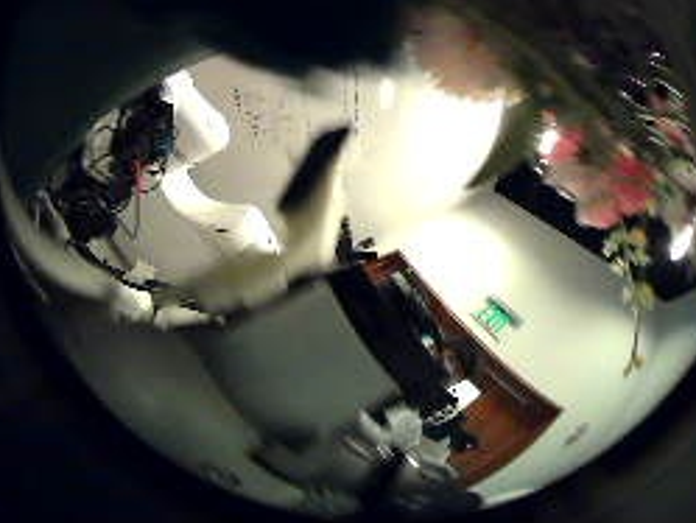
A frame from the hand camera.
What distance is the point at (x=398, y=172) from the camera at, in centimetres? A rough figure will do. 135
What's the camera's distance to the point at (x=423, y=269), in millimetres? 1727
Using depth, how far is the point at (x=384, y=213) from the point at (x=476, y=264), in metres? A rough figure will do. 0.89
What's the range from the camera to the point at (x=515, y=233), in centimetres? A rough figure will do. 177
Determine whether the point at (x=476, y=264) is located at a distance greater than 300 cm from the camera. No.
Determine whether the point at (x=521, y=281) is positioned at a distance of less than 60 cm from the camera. No.
